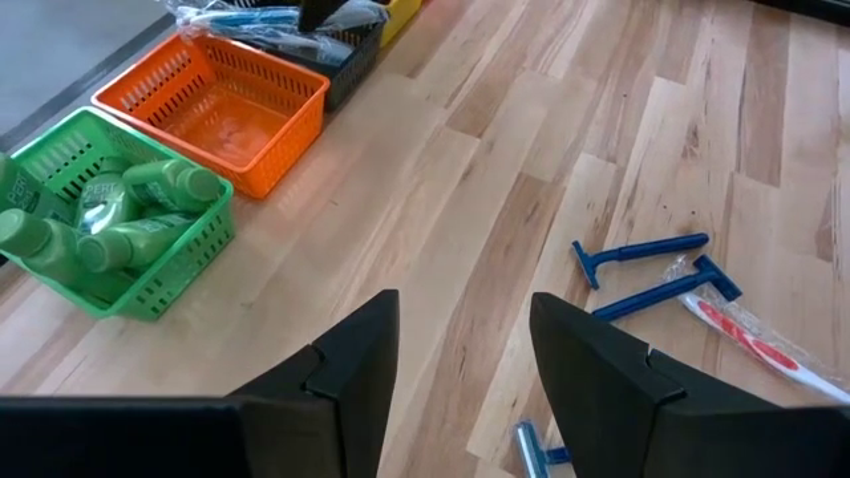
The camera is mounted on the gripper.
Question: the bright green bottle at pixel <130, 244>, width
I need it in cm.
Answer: The estimated width of the bright green bottle at pixel <130, 244> is 2.9 centimeters.

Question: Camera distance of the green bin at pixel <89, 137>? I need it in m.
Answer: The range from the camera to the green bin at pixel <89, 137> is 0.333 meters.

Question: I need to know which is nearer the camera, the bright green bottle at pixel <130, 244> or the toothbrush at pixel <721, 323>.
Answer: Between the bright green bottle at pixel <130, 244> and the toothbrush at pixel <721, 323>, the lens is nearest to the bright green bottle.

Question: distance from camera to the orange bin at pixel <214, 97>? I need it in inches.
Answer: From the lens, the orange bin at pixel <214, 97> is about 16.1 inches away.

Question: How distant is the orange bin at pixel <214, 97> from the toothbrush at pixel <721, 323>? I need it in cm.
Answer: The straight-line distance between the toothbrush at pixel <721, 323> and the orange bin at pixel <214, 97> is 47.6 centimeters.

